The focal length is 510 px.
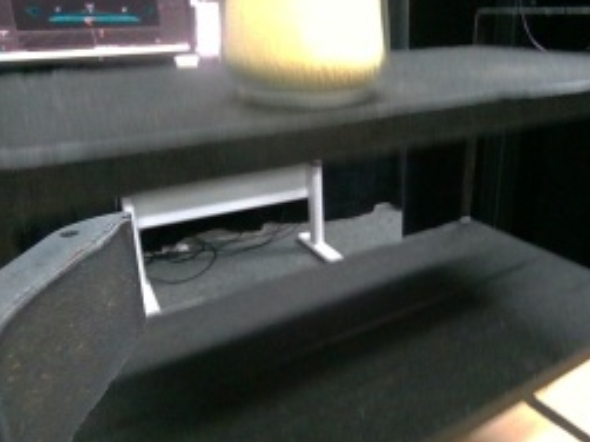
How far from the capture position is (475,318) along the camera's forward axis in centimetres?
31.3

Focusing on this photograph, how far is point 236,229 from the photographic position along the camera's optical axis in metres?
2.27

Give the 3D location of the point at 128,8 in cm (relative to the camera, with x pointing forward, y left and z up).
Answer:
(163.5, 52.5, 67.4)

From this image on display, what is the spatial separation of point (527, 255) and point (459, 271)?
63 mm

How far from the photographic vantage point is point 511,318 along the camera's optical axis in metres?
0.31

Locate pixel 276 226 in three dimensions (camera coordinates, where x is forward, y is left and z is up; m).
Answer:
(2.312, 0.078, -0.025)

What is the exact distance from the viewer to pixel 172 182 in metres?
0.20

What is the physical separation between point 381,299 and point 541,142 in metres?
1.21

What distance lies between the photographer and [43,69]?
1.59 meters

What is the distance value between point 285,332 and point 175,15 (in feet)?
5.35

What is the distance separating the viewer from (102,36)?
1.62 meters

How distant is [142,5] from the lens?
165.3 cm

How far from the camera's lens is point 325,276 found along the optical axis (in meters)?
0.38

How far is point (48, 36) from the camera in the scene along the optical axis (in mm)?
1556

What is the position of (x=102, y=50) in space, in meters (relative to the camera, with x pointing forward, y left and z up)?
(1.637, 0.602, 0.537)
